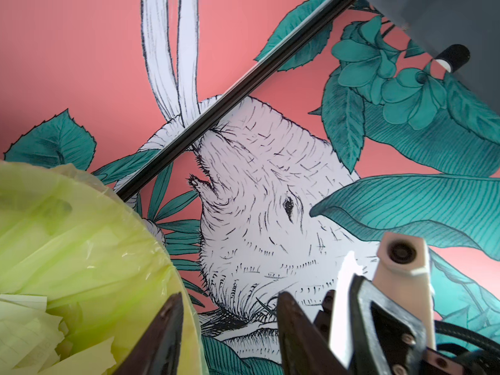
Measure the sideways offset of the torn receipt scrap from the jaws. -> Left by 0.240 metres.
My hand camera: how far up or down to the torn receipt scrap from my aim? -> Down by 0.153 metres.
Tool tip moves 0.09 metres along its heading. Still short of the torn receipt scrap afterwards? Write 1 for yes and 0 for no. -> 0
